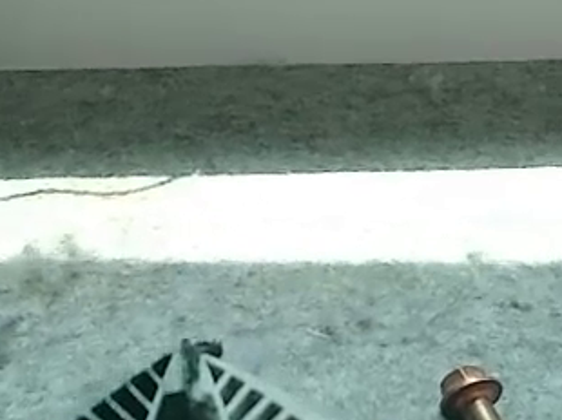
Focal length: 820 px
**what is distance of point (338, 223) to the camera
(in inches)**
I'd estimate 13.9 inches.

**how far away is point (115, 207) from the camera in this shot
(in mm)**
It's roughly 358 millimeters from the lens.

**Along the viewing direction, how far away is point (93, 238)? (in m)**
I'd estimate 0.340 meters.

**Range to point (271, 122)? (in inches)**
Its depth is about 16.6 inches.

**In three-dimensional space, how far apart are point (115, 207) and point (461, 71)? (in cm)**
It's about 22.1 centimeters.

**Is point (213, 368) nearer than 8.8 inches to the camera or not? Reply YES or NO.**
YES

